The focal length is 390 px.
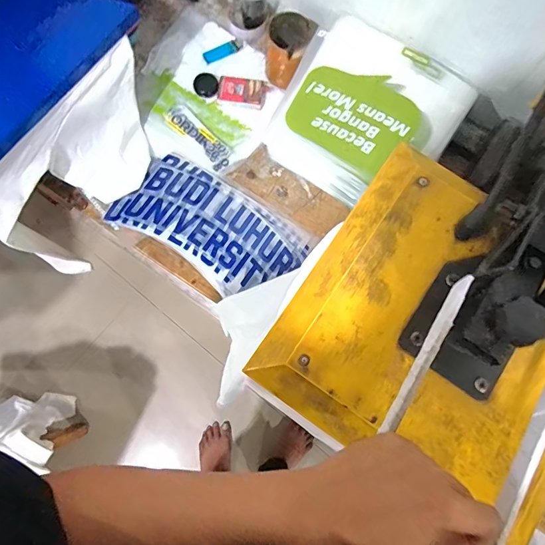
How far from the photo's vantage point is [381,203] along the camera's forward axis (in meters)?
0.513

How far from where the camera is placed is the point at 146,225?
2.268 ft

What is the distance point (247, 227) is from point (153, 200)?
0.574 ft

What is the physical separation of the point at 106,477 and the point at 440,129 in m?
0.651

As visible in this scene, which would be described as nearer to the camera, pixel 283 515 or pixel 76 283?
pixel 283 515

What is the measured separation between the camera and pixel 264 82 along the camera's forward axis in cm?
74.5

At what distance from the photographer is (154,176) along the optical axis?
708mm

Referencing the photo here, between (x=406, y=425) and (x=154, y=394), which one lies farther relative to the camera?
(x=154, y=394)

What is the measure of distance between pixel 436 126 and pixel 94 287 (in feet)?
3.831

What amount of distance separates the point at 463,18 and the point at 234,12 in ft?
1.394

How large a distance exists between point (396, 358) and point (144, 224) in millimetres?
472

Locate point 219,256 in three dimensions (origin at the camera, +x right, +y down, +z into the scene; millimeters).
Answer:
(-91, -28, 682)

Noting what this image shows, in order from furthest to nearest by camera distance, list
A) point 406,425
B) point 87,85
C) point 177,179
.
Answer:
1. point 177,179
2. point 87,85
3. point 406,425

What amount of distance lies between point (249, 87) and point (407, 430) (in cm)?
62.9

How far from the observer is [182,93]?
0.743 m

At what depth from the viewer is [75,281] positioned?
1.354m

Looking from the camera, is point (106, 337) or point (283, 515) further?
point (106, 337)

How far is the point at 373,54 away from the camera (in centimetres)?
66.3

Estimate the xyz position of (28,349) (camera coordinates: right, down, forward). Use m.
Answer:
(-0.819, 0.259, 1.326)

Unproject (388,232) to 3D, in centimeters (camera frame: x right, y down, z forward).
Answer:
(14.6, -5.0, 49.8)

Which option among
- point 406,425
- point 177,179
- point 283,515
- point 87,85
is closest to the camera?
point 283,515

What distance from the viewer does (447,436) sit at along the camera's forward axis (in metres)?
0.454

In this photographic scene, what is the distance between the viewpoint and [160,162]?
710 millimetres
